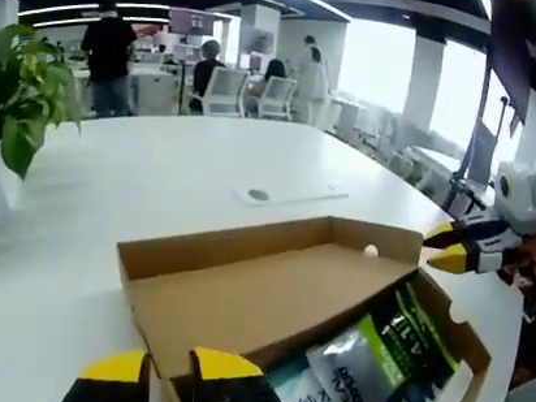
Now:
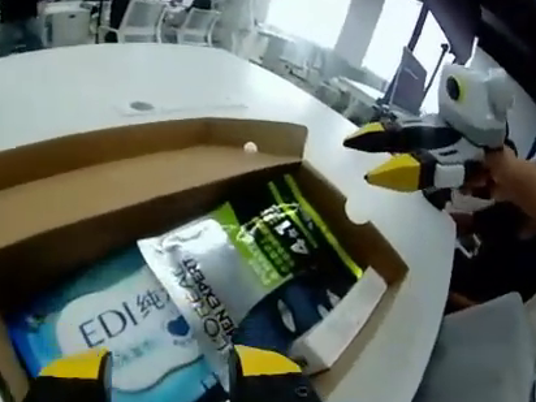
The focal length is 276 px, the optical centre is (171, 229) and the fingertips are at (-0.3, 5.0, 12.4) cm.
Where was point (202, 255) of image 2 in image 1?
[351, 363]
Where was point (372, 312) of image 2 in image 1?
[463, 399]
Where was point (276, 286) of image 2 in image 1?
[400, 385]
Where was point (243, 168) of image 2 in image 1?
[380, 282]
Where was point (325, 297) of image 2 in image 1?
[430, 389]
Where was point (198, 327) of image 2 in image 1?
out of view
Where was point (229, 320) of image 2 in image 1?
out of view
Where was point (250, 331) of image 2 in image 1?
out of view
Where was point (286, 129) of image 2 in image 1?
[404, 235]
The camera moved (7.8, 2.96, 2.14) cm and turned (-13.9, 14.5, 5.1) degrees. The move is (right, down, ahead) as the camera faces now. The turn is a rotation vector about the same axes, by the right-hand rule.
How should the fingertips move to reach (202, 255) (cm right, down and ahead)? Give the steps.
In image 1: (351, 363)
Lens distortion: too large to triangulate
Depth ~ 18.8 cm
Right of the camera = (x - centre x) * depth / focal length = (202 - 171) * 18.8 / 276 = 2.1 cm
Down from the camera = (y - centre y) * depth / focal length = (255 - 229) * 18.8 / 276 = 1.8 cm
From the fingertips = (right, down, depth) - fingertips = (2.1, 1.8, 18.8) - (-0.3, 5.0, 12.4) = (2.4, -3.2, 6.4) cm
Would closing now pinch that exact spot? no
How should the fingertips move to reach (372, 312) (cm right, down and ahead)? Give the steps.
In image 1: (463, 399)
Lens distortion: too large to triangulate
Depth ~ 16.7 cm
Right of the camera ~ 15.9 cm
Down from the camera ~ 6.6 cm
From the fingertips = (right, down, depth) - fingertips = (15.9, 6.6, 16.7) - (-0.3, 5.0, 12.4) = (16.2, 1.6, 4.3) cm
Would closing now pinch that exact spot? no
